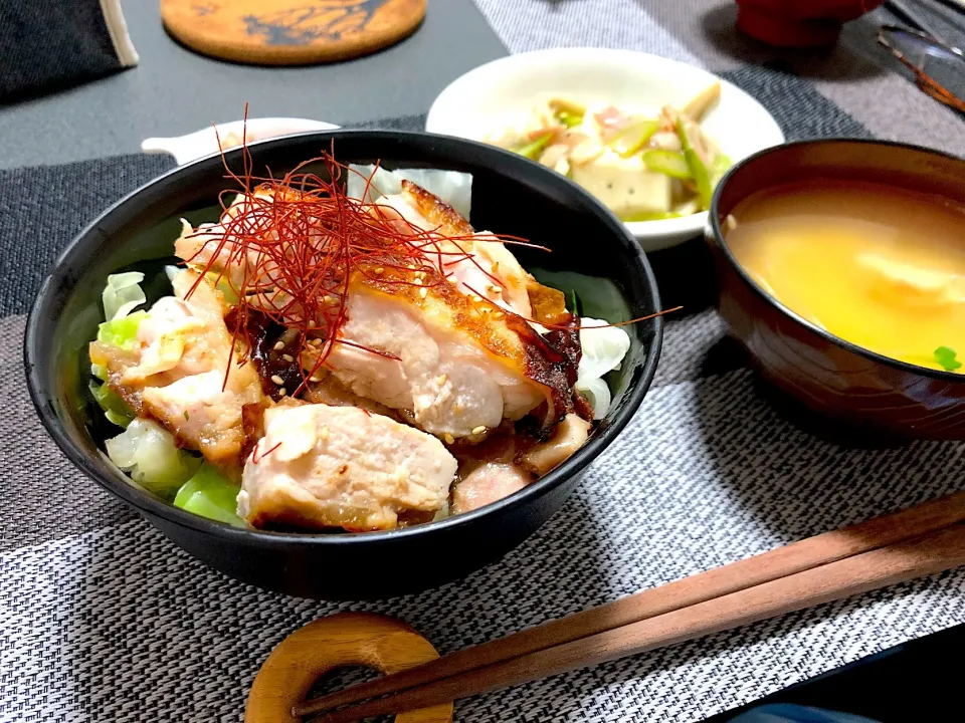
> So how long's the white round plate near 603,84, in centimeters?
I'd guess 14.0 cm.
